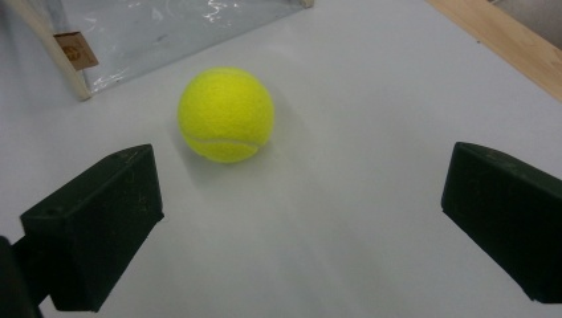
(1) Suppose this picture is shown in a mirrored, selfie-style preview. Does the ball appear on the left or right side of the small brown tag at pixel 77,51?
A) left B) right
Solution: A) left
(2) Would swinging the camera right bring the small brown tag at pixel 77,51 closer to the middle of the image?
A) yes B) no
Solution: B) no
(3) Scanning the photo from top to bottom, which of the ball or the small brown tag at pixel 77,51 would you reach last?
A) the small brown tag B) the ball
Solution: B) the ball
